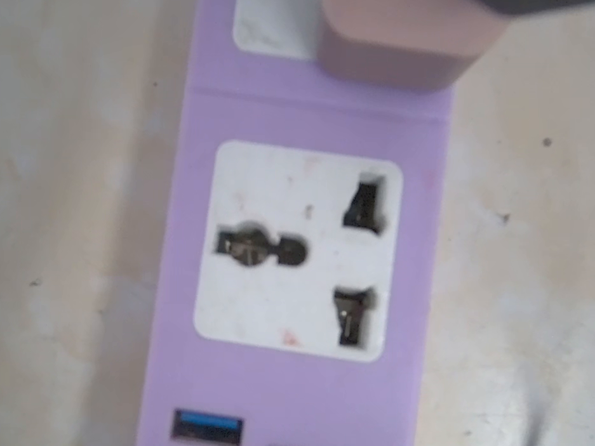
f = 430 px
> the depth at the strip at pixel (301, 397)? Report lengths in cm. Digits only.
6.7
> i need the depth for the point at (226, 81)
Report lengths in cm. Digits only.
7.4
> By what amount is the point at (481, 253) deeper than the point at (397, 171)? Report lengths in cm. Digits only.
3.0
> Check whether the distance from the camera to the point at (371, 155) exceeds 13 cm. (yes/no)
no
